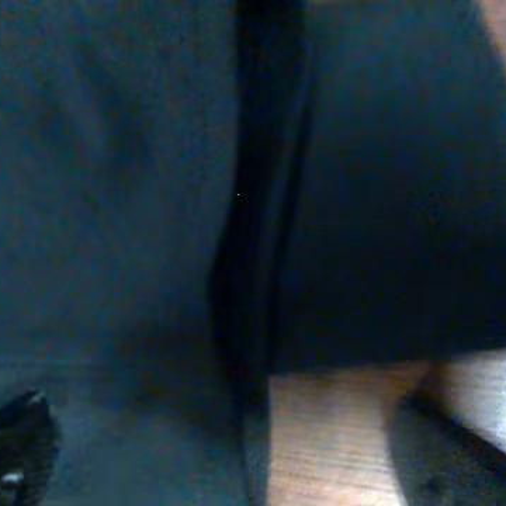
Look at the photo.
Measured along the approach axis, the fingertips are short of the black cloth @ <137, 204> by 3 cm.
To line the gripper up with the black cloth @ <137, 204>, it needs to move 2 cm left.
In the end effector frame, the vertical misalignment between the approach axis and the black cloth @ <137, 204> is 4 cm up.
